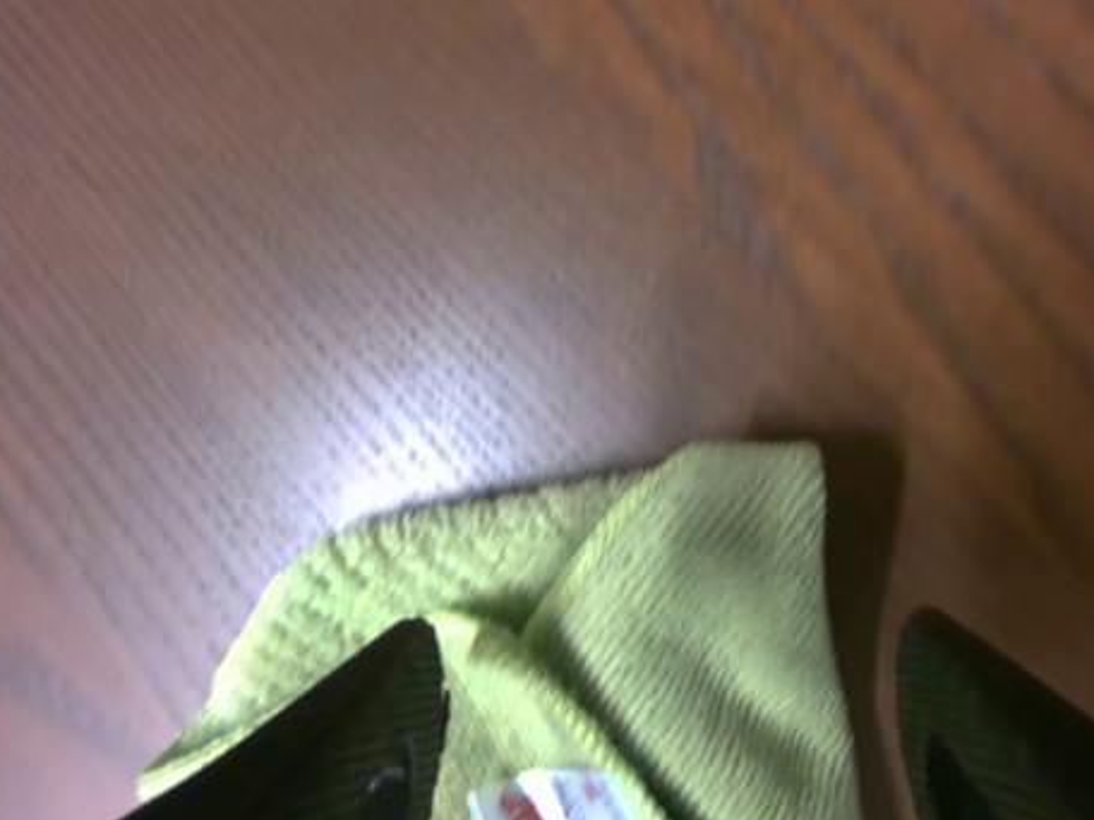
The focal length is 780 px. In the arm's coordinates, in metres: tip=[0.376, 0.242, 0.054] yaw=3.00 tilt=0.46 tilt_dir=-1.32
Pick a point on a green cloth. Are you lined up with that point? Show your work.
Green cloth: at (617, 593)
Where the gripper would land: (706, 578)
Gap right in the image ≈ -0.017 m
Gap up in the image ≈ -0.003 m
Image right, in the arm's axes = (cos(yaw), sin(yaw)) = (cos(3.00), sin(3.00)) = (-0.990, 0.141)
Image up, in the arm's axes = (-sin(yaw), cos(yaw)) = (-0.141, -0.990)
Move = gap right · image right + gap up · image up = -0.017 · (-0.990, 0.141) + (-0.003) · (-0.141, -0.990) = (0.017, 0.001) m
Target = tip + move = (0.376, 0.242) + (0.017, 0.001) = (0.393, 0.243) m
Distance to move = √(0.017² + 0.001²) = 0.017 m
Lined up (within 0.02 m)? 0.017 < 0.02, so yes
